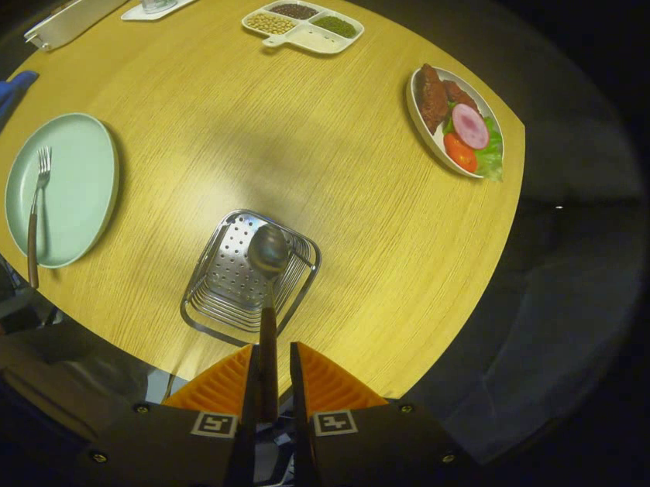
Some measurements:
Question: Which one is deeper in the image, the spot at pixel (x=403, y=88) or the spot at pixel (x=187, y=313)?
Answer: spot at pixel (x=403, y=88)

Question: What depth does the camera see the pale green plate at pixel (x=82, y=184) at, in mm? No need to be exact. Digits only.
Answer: 184

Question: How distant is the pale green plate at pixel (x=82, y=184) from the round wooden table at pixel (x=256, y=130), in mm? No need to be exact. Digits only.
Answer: 221

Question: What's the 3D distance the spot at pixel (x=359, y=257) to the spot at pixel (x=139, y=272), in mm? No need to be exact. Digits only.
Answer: 252

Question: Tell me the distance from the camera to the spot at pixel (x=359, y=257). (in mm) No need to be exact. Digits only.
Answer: 288

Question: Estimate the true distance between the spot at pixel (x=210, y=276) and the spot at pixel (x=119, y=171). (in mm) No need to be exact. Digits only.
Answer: 180

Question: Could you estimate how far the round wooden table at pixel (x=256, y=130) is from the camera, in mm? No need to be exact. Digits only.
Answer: 247

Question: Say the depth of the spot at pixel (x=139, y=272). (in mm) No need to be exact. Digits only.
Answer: 227

